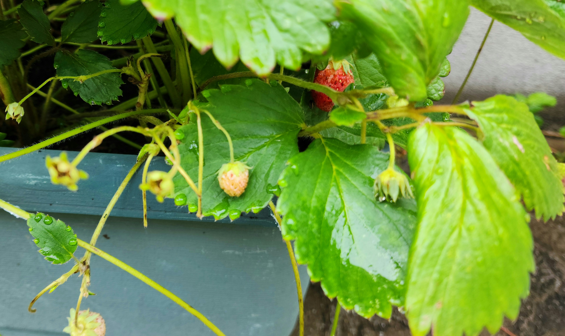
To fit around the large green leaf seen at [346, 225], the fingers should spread 3.9cm.
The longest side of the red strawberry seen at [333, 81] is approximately 2.1cm.
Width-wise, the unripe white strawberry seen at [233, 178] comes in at 1.0cm.
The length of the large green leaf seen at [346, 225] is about 5.8cm.
